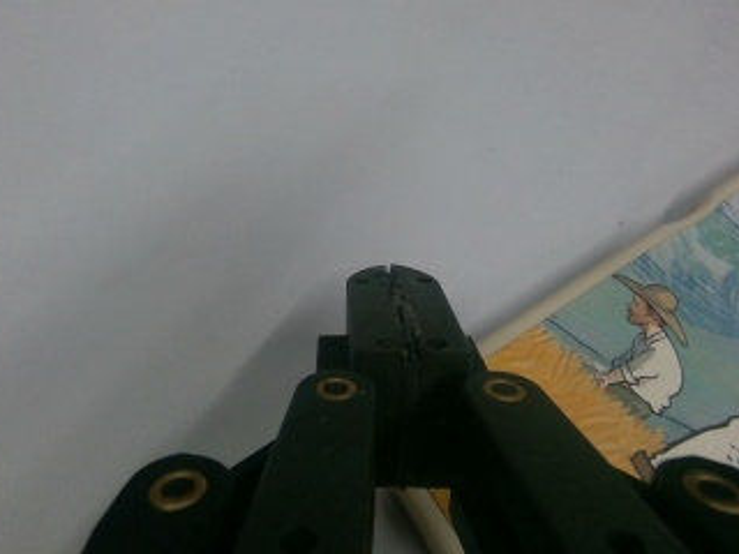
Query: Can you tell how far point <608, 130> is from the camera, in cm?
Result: 15.9 cm, roughly.
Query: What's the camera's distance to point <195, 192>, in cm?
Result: Roughly 13.7 cm.
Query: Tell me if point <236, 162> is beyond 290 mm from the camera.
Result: nope
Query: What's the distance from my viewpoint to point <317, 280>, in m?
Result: Looks like 0.129 m.
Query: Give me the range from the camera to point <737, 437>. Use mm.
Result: Point <737, 437> sits about 121 mm away.
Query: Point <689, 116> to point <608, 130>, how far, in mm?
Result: I get 29 mm.
